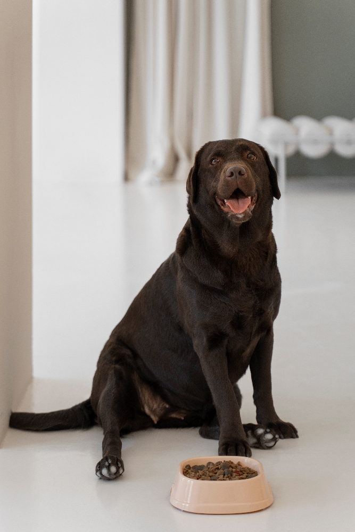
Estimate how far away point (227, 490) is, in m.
3.342
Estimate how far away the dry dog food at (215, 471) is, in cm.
339.2
